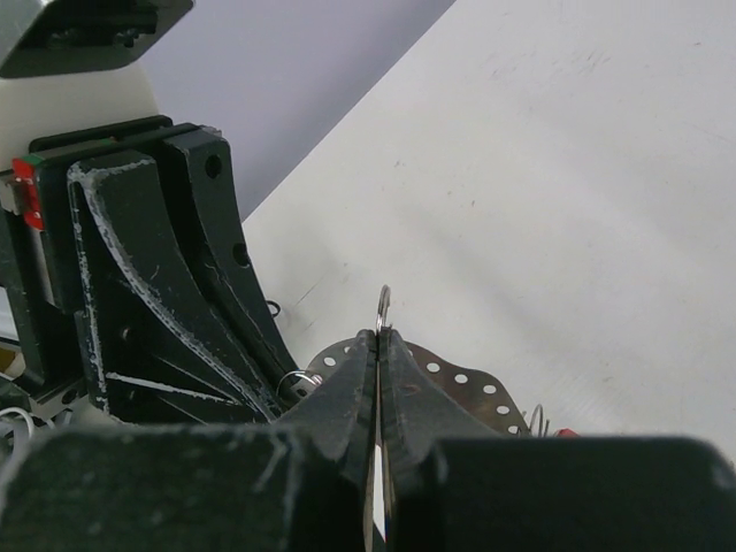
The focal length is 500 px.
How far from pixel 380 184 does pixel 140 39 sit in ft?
1.583

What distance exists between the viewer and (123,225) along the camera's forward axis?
0.483ft

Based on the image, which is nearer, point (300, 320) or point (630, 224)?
point (630, 224)

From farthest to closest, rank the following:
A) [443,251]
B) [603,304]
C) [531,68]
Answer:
1. [531,68]
2. [443,251]
3. [603,304]

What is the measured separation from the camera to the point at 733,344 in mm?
343

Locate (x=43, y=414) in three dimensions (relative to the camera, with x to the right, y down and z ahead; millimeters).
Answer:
(-470, 201, 726)

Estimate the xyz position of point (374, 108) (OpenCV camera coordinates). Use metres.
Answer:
(0.009, -0.234, 0.697)

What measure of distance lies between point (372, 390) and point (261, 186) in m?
0.742

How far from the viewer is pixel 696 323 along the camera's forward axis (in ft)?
1.185

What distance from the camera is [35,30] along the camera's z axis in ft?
0.400

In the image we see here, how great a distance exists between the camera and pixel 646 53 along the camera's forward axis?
48.9 centimetres

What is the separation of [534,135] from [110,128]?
0.456 meters

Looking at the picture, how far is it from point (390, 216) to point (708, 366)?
0.352 meters

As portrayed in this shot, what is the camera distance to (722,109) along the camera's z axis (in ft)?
1.382

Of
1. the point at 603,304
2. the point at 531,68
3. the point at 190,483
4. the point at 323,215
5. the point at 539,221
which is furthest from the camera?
the point at 323,215

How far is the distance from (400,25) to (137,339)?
0.707 meters

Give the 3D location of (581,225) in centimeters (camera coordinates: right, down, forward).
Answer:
(19.6, -4.6, 44.8)

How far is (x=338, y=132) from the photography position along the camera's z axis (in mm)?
718

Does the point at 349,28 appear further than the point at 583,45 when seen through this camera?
Yes

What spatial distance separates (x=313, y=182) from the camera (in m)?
0.699

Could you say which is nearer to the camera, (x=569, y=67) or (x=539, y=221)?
(x=539, y=221)

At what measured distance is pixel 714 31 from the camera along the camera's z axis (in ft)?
1.505

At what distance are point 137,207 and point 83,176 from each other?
0.016 m
